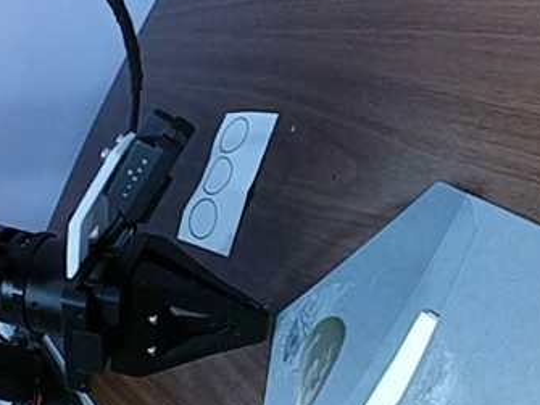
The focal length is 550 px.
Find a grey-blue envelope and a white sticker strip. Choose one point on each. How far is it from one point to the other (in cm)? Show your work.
Grey-blue envelope: at (521, 317), depth ≈ 23.3 cm
White sticker strip: at (226, 181), depth ≈ 42.5 cm
Gap across the image ≈ 16.6 cm
Depth gap = 42.5 - 23.3 = 19.2 cm
Straight-line distance = sqrt(gap across the image^2 + depth gap^2) = sqrt(16.6^2 + 19.2^2) = 25.4 cm
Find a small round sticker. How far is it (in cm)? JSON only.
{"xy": [319, 357], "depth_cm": 30.1}
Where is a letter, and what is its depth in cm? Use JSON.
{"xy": [389, 384], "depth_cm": 26.4}
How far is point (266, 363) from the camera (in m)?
0.328
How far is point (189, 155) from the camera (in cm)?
48.4
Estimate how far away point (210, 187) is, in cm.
43.6
